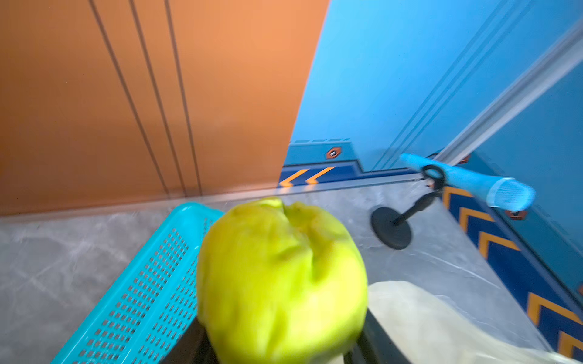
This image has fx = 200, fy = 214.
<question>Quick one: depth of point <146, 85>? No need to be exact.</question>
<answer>0.29 metres.</answer>
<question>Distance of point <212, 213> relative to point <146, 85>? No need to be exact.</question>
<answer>approx 0.21 metres</answer>
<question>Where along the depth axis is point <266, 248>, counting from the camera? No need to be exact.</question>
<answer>0.06 metres.</answer>
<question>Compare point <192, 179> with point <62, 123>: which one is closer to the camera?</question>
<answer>Point <62, 123> is closer.</answer>
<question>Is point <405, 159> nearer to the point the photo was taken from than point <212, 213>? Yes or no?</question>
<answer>no</answer>
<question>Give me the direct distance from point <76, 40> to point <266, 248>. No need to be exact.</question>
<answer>I get 0.34 metres.</answer>
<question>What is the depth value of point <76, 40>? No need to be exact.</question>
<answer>0.23 metres.</answer>
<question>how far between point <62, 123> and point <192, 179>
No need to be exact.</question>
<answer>It's about 0.21 metres.</answer>
